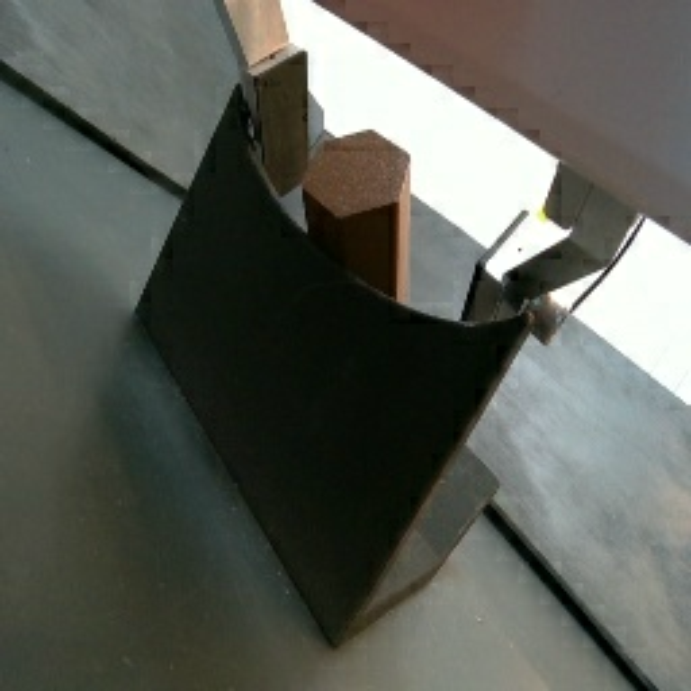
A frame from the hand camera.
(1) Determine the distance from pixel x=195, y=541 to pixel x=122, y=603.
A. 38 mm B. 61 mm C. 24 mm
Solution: C
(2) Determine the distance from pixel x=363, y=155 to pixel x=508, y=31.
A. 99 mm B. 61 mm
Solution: B
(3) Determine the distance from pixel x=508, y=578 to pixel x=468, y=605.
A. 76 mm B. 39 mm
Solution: A
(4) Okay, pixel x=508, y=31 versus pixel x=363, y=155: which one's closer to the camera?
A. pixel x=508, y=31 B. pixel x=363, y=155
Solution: A
